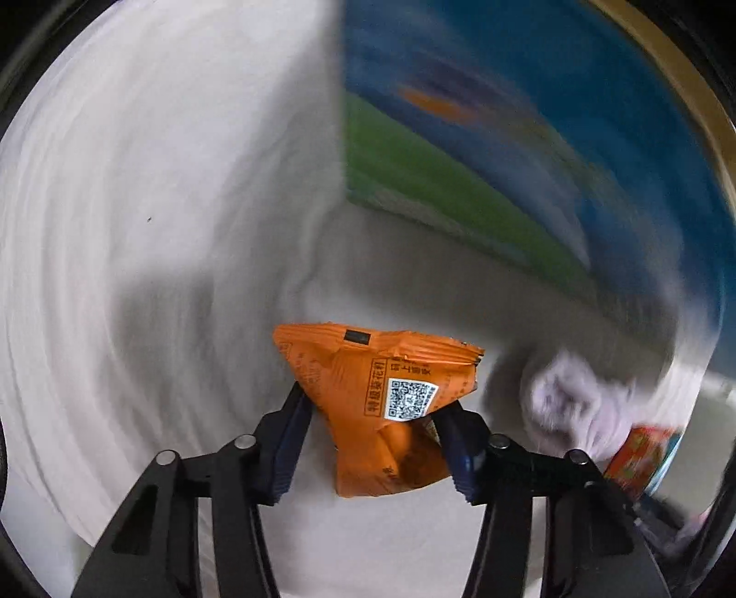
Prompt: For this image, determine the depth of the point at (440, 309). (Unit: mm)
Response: Close to 122 mm.

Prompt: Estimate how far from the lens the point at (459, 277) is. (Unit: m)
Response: 0.122 m, roughly.

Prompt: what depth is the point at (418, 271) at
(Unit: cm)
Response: 12.2 cm or so.

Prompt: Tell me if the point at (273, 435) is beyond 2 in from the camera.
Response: Yes.

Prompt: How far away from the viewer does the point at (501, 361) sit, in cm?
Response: That's 12.2 cm.

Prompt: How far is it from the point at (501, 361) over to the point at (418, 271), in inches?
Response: ~2.3 in

